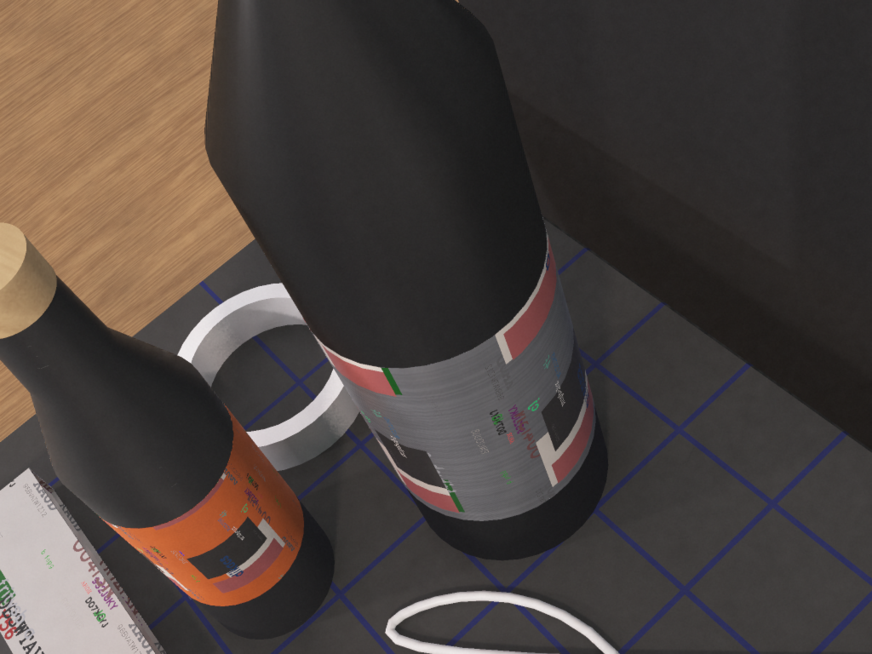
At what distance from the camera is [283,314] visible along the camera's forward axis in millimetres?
585

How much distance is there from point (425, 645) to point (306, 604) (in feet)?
0.180

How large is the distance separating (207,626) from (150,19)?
4.884 ft

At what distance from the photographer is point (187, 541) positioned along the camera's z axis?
0.417 m

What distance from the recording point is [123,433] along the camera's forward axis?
37.4 cm

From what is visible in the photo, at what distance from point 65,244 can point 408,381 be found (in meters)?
1.303

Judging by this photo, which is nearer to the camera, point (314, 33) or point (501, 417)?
point (314, 33)

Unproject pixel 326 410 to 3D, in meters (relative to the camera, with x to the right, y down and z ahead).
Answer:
(-0.050, 0.038, 0.527)

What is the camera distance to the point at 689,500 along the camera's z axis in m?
0.483

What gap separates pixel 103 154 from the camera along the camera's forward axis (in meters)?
1.658

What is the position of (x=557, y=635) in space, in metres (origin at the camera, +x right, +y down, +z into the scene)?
(0.049, 0.125, 0.465)

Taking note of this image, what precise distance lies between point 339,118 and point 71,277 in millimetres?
1323

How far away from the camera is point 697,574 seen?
0.464m

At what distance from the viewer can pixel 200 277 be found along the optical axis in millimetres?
1472

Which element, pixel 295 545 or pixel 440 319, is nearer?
pixel 440 319

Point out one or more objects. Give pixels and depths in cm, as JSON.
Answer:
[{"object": "bottle", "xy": [160, 456], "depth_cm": 38.3}]

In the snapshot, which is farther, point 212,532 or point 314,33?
point 212,532

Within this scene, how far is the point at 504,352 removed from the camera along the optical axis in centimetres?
37.4
